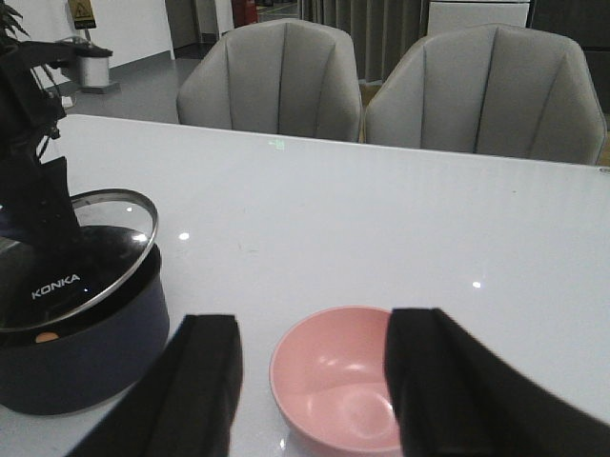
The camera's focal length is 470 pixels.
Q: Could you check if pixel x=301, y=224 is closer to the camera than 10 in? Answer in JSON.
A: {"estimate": false}
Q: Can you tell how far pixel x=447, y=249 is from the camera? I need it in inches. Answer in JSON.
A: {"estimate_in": 22.8}
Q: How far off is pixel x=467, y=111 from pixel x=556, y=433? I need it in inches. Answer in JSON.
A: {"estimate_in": 43.6}
